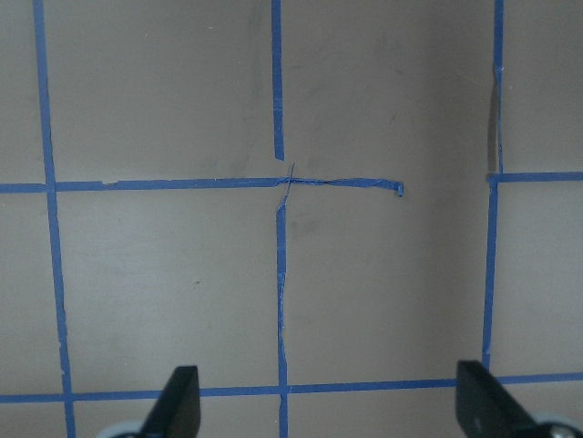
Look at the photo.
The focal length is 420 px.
The left-right offset of the blue tape at [276, 57] with respect to the end effector is 3.2 centimetres left.
In the camera picture, the jaws need to travel toward the blue tape at [276, 57] by going up.
The fingertips would come level with the blue tape at [276, 57] after a forward move of 30.2 centimetres.
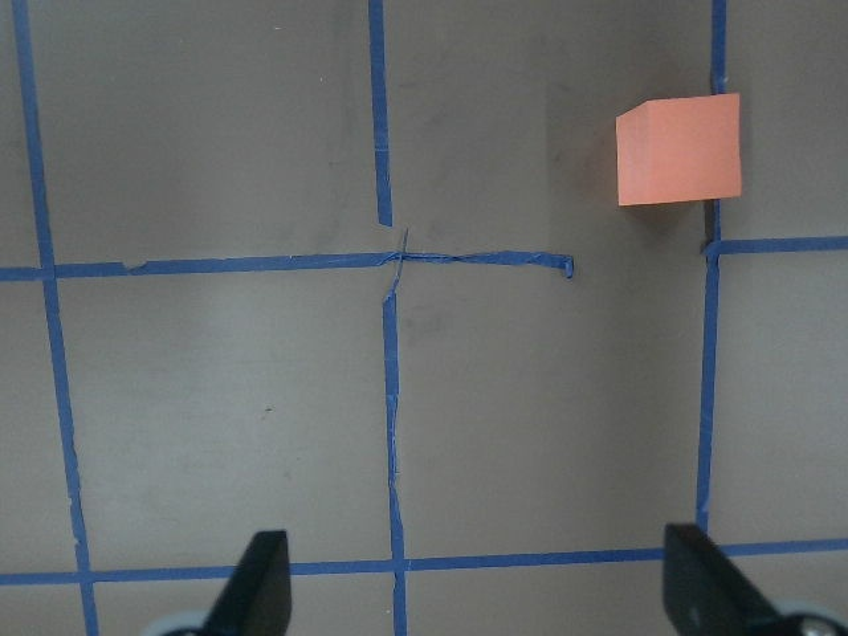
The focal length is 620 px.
The left-right offset of the orange block with respect to the end effector is 14.1 centimetres right.
In the camera picture, the jaws need to travel toward the orange block by going up.
The fingertips would come level with the orange block after a forward move of 23.5 centimetres.
